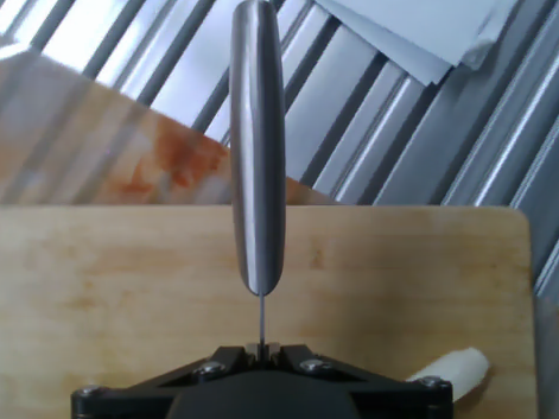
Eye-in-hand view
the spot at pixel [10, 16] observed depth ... 13.9 inches
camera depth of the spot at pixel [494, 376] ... 12.8 inches
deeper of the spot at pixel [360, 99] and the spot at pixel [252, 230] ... the spot at pixel [360, 99]
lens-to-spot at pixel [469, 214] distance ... 13.1 inches
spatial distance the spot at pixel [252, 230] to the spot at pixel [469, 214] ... 8.3 inches
